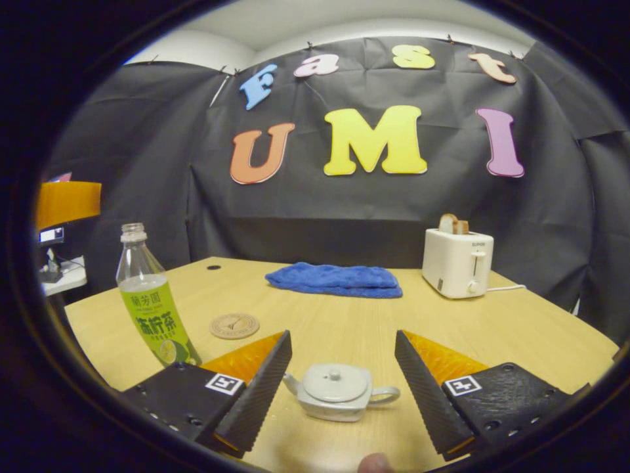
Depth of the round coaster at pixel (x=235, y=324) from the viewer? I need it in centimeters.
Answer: 33 cm.
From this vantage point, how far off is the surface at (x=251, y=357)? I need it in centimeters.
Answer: 10 cm from the camera.
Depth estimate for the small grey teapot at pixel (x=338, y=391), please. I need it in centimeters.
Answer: 12 cm.
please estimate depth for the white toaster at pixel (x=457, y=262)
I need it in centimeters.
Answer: I'd estimate 38 cm.
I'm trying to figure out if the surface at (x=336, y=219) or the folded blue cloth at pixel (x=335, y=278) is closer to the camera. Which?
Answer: The folded blue cloth at pixel (x=335, y=278) sits closer.
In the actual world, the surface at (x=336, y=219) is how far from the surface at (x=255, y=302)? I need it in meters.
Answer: About 0.42 m apart.
